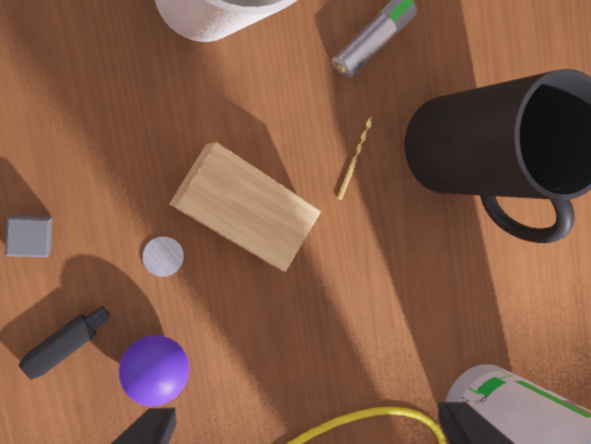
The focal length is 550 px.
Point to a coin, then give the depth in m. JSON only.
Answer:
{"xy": [162, 256], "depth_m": 0.336}

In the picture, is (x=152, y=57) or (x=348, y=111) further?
(x=348, y=111)

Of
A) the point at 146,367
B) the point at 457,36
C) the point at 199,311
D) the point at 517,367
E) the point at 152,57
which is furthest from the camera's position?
the point at 517,367

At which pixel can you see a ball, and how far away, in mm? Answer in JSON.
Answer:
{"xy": [153, 370], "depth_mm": 303}

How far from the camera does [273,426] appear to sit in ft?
1.222

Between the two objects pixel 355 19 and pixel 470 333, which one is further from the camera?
pixel 470 333

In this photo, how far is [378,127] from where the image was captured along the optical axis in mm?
380

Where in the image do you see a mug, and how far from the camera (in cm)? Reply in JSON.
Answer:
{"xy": [488, 152], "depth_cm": 30.7}

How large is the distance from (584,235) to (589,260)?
2.2 centimetres

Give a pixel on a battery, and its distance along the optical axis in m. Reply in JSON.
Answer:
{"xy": [373, 37], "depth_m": 0.354}

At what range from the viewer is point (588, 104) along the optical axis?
0.315 metres

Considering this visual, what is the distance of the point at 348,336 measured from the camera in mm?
386

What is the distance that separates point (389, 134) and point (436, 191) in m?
0.053

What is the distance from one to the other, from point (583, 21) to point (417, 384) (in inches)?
12.21

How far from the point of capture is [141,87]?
326 mm

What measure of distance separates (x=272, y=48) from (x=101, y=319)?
0.644ft

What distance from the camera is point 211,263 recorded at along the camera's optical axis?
34.9 centimetres

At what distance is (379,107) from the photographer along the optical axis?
1.246ft

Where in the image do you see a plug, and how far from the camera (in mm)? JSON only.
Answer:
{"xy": [62, 343], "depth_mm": 311}

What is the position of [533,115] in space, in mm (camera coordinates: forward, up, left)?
(356, 69, -154)

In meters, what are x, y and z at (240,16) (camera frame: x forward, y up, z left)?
(0.242, 0.090, 0.024)

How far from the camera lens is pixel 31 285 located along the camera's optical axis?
31.5 cm

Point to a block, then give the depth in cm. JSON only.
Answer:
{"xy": [245, 205], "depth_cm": 31.9}
